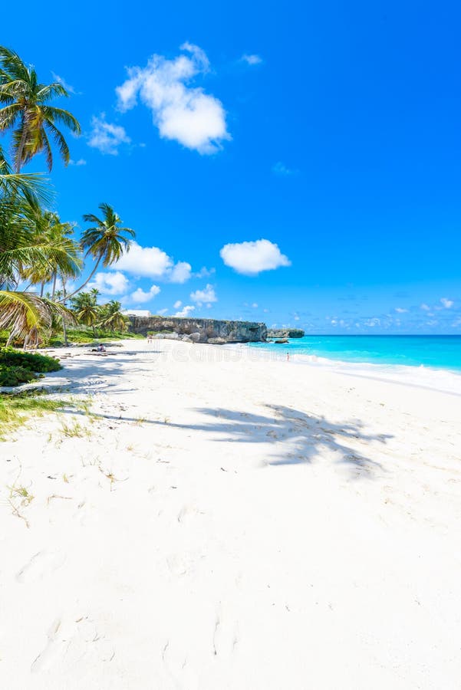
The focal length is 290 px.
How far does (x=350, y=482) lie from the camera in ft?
12.9

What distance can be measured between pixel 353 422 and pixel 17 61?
22.8 meters

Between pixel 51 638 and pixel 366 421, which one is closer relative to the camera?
pixel 51 638

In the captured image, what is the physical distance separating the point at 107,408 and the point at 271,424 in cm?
338

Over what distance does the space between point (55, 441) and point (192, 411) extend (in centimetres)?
285

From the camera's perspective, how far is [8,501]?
268cm

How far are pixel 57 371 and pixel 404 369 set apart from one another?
981 inches

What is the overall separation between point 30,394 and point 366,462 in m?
7.19

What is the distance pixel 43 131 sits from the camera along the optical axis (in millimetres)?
16438

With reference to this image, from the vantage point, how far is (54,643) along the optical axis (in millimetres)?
1561

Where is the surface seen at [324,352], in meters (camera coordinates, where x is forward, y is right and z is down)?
(52.22, 17.02, 1.31)

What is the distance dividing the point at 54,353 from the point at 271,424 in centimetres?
1651

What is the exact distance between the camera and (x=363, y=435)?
6375mm

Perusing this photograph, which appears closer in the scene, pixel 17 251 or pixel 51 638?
pixel 51 638

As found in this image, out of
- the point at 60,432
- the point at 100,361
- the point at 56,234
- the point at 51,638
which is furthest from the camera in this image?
the point at 56,234

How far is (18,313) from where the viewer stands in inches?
281

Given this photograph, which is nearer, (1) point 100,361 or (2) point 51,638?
(2) point 51,638

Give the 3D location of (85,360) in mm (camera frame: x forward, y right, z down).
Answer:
(14812, -7418, 805)

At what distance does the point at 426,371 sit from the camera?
865 inches

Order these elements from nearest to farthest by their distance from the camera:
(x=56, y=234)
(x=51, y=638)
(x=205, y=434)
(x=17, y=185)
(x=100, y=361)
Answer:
(x=51, y=638) → (x=205, y=434) → (x=17, y=185) → (x=100, y=361) → (x=56, y=234)

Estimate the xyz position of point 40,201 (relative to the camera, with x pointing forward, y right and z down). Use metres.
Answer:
(7.54, -4.96, -3.75)

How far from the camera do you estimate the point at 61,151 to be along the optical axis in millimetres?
17500

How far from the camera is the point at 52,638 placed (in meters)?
1.58
